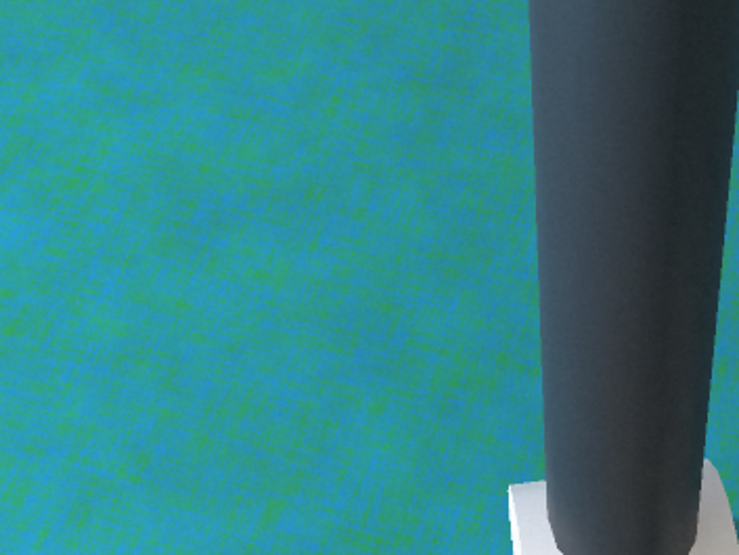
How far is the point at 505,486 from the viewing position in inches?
30.77

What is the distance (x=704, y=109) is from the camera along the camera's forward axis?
398 mm

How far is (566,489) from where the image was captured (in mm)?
548

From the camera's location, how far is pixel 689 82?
38.8 centimetres

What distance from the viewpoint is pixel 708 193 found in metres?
0.42
